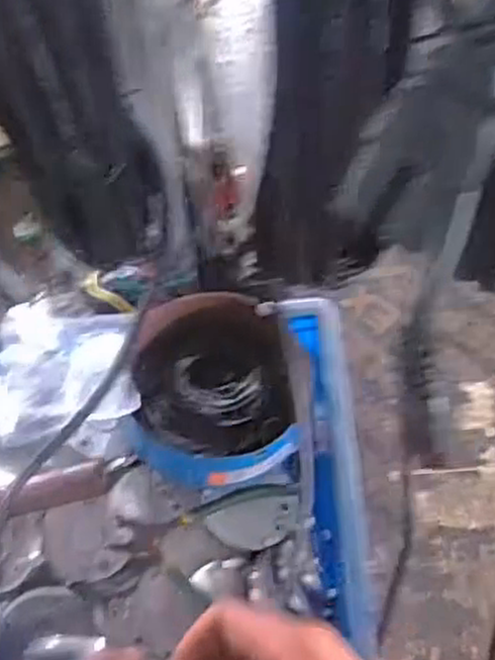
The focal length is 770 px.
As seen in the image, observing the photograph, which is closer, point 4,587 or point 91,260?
point 91,260

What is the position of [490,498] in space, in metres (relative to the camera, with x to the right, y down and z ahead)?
(0.225, 0.158, 0.717)

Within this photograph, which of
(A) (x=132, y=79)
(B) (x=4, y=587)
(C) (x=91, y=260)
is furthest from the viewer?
(B) (x=4, y=587)

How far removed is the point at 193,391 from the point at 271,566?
147 mm

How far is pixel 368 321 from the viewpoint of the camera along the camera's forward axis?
788 mm

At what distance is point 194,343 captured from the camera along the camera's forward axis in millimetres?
601

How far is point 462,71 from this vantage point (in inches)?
5.79

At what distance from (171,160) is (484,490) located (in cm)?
49.2

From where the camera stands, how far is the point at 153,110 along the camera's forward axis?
1.174ft

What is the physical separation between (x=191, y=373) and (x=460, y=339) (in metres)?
0.345

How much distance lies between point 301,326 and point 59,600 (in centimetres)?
30.4

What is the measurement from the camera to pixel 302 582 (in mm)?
580

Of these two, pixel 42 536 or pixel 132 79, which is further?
pixel 42 536

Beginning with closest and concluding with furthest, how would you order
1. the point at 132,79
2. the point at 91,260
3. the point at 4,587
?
the point at 132,79 < the point at 91,260 < the point at 4,587

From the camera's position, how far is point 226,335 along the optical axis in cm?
60.5

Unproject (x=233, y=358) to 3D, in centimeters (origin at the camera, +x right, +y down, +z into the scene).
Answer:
(-1.1, 2.3, 60.3)

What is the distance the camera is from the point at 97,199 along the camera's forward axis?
1.240 ft

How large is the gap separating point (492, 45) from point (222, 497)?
1.566 feet

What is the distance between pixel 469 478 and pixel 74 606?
384 millimetres

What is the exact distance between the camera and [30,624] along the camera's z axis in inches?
23.81

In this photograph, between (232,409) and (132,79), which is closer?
(132,79)

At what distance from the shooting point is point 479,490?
0.723 m

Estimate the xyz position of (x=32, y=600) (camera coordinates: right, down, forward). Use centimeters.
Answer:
(-17.5, 22.1, 60.4)
